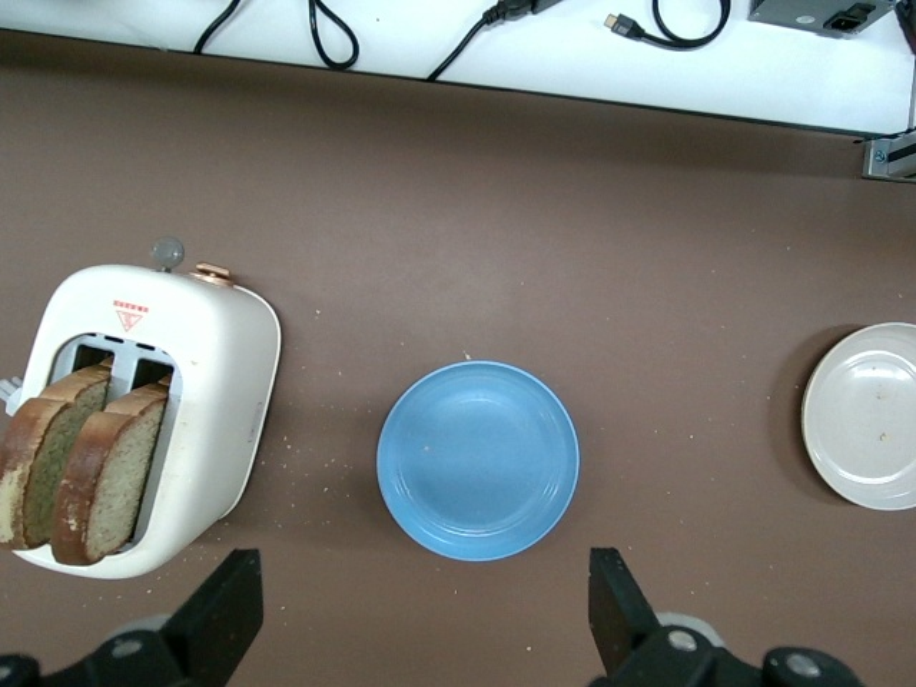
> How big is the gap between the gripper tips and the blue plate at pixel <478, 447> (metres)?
approximately 0.400 m
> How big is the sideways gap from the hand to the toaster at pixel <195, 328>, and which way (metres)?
left: 0.177 m
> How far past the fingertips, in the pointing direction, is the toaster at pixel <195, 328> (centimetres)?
approximately 22.7 cm
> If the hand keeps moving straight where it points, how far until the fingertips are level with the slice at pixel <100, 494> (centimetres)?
approximately 16.2 cm
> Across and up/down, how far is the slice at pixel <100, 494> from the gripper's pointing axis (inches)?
left: 8.1 in; down: 1.5 in
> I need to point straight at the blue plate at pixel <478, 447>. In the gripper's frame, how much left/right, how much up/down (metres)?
right: 0.026 m; down: 0.071 m
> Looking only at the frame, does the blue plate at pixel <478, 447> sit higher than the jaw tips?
yes
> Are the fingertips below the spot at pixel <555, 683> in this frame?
no
